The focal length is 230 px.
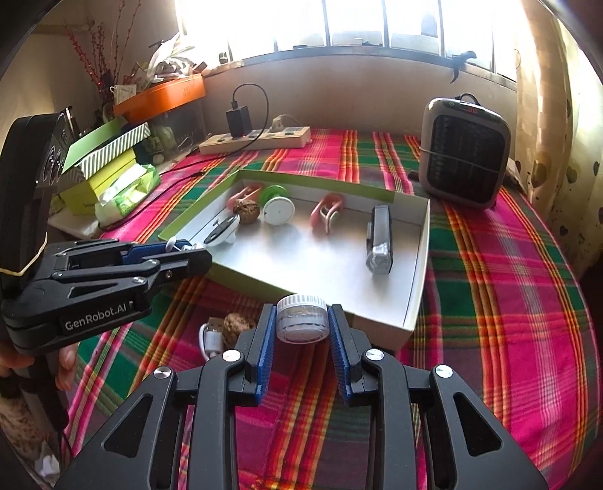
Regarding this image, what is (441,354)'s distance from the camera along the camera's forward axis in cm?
13.3

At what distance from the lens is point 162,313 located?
18.5 cm

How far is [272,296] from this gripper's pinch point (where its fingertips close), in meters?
0.040

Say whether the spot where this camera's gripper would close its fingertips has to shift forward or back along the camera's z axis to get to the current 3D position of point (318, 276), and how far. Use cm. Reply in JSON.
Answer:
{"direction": "forward", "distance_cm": 6.8}

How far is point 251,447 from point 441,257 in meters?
0.224

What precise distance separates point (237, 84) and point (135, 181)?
39.5 centimetres

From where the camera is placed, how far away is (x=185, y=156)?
20.30 inches

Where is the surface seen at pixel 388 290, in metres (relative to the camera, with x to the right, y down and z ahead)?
(0.072, 0.030, 0.177)

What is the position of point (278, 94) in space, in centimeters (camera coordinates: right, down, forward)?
(-5.5, -41.4, 50.3)

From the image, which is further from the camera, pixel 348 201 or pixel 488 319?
pixel 348 201

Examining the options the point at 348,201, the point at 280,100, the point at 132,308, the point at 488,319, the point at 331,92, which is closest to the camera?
the point at 132,308

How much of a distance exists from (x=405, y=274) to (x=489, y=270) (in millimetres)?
99

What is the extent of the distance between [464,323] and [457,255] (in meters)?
0.078

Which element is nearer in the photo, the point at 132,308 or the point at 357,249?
the point at 132,308

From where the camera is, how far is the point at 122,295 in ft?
0.260

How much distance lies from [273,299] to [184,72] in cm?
62.3

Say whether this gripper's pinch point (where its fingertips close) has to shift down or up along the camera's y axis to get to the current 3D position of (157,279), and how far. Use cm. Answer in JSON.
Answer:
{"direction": "up", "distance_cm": 2.2}

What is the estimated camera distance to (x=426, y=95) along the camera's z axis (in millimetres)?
388

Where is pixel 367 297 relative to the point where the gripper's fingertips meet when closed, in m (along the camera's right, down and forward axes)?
(0.052, -0.001, 0.046)

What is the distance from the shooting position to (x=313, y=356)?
0.150 m

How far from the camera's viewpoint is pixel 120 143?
0.343m

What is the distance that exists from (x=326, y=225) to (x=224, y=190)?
0.478 feet

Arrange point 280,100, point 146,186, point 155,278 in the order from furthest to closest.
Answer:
point 280,100 → point 146,186 → point 155,278

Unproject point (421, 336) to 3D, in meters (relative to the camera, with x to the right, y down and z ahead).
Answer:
(0.091, 0.062, 0.147)

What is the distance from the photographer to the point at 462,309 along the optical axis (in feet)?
0.505

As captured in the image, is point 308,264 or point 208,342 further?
point 308,264

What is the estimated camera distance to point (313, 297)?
0.115 meters
